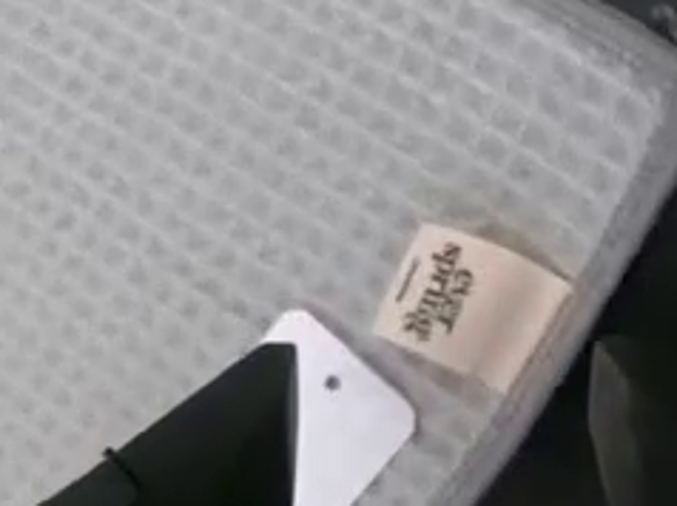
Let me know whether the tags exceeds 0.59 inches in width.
Yes.

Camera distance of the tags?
Approx. 7.0 inches.

